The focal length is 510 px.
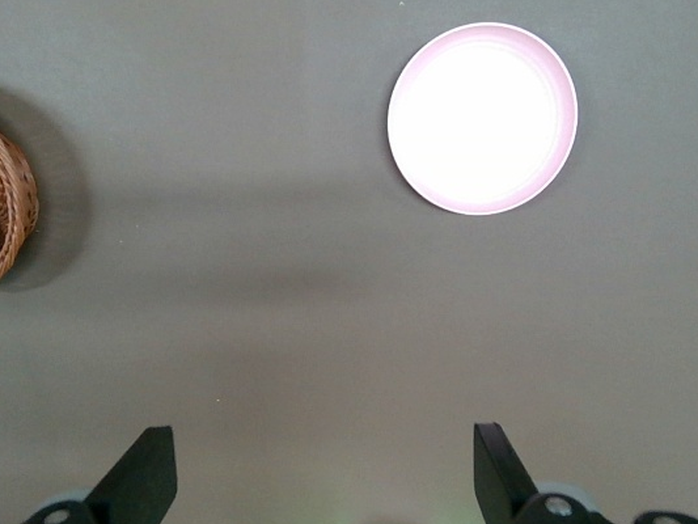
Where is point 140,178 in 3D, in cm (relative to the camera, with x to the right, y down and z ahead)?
(-24.5, -9.8, 59.7)

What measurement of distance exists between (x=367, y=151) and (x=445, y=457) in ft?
1.340

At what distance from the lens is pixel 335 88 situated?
0.550m

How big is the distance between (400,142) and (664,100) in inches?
11.23

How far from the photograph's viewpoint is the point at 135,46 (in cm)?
55.5

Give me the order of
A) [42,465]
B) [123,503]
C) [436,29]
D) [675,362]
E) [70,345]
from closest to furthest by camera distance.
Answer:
[123,503]
[436,29]
[675,362]
[70,345]
[42,465]

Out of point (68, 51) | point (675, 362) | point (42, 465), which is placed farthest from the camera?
point (42, 465)

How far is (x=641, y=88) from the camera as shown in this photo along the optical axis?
52.4 centimetres

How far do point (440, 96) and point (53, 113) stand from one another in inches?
17.44

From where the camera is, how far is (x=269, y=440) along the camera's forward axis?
682 mm

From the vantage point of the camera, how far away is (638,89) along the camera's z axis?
525 millimetres

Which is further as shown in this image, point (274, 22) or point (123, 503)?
point (274, 22)

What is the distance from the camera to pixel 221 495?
0.713 metres

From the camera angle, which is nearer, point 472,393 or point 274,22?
point 274,22

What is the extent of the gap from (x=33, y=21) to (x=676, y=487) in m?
0.961

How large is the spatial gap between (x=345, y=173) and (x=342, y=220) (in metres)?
0.055

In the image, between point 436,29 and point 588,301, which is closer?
point 436,29

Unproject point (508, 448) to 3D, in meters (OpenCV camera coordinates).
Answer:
(0.041, 0.048, 0.131)

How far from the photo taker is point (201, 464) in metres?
0.701

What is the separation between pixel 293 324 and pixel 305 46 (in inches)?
12.73

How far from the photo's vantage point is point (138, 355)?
2.173 ft

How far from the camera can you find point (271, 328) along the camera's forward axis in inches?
25.04

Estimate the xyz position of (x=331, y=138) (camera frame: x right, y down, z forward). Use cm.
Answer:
(-1.9, -13.9, 56.5)
